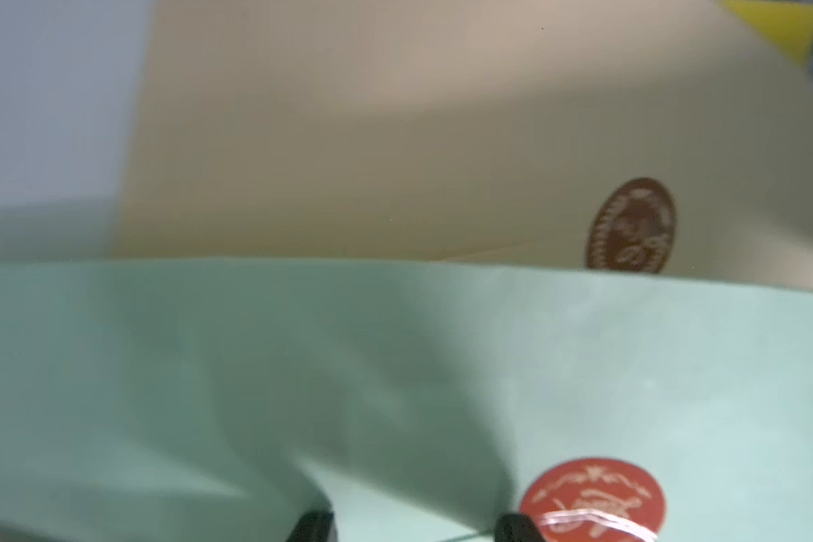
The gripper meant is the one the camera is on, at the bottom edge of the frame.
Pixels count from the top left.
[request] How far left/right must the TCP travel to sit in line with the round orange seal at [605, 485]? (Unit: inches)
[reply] right 1.8 inches
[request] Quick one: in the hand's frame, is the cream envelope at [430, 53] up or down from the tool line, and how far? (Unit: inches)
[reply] up 3.2 inches
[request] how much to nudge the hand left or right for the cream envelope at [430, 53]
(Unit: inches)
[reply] right 0.1 inches
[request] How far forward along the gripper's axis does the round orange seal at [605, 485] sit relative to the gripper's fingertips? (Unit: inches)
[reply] about 0.7 inches
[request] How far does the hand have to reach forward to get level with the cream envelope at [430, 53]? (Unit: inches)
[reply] about 1.4 inches
